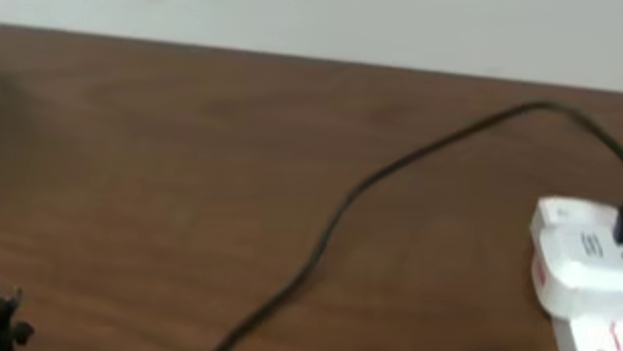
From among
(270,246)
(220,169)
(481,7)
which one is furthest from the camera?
(481,7)

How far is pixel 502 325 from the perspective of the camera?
0.383m

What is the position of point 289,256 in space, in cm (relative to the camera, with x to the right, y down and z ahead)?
(-1.4, 5.0, 42.2)

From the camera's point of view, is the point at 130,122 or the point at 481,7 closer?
the point at 130,122

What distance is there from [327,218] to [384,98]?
0.170 meters

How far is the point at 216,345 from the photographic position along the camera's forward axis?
36.7 centimetres

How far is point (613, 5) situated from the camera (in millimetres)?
568

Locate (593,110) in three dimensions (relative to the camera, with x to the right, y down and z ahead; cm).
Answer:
(25.3, -5.8, 58.3)

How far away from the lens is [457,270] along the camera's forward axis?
1.367ft

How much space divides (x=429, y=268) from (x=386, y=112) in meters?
0.183

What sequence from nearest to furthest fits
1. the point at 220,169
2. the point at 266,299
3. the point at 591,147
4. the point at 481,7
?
the point at 266,299, the point at 220,169, the point at 591,147, the point at 481,7

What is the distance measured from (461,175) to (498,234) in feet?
0.212

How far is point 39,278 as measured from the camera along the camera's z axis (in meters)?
0.401

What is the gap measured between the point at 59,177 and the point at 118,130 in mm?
67

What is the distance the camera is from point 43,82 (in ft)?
1.911

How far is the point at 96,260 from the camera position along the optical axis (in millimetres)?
414

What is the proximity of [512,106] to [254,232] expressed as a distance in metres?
0.275

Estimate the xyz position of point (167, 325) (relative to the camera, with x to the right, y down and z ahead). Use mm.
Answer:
(-79, 82, 376)

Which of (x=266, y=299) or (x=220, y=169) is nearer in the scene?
(x=266, y=299)

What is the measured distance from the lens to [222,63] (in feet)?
2.043

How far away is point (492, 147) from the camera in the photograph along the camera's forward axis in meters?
0.524

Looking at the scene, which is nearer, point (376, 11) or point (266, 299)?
point (266, 299)

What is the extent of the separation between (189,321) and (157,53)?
332 mm
